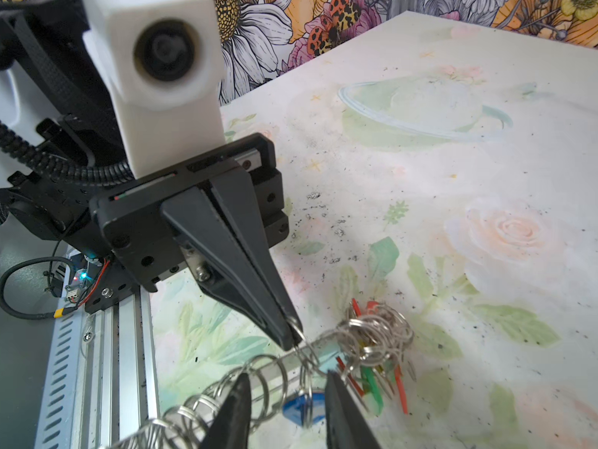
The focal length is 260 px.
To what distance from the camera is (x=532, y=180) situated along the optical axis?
296mm

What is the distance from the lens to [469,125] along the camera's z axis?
36.9 cm

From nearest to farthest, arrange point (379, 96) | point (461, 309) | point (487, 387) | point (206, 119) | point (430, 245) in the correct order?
point (206, 119) < point (487, 387) < point (461, 309) < point (430, 245) < point (379, 96)

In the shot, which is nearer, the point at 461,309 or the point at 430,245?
the point at 461,309

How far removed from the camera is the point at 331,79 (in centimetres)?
53.7

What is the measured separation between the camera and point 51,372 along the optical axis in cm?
27.4

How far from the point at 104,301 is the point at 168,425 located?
30.2cm

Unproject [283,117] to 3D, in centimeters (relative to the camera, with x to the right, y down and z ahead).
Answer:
(-3.0, -18.4, 49.1)

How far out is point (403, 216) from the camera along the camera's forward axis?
11.87 inches

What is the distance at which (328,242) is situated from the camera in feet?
0.986

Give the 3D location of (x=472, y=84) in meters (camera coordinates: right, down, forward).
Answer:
(0.266, -0.201, 0.424)

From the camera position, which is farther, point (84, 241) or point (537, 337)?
point (84, 241)

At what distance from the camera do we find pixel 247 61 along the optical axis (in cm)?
60.7

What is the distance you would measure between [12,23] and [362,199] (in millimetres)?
307

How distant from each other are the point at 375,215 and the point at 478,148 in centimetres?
16.0

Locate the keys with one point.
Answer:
[373, 380]

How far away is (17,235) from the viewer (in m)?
0.459

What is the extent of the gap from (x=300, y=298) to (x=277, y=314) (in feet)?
0.559
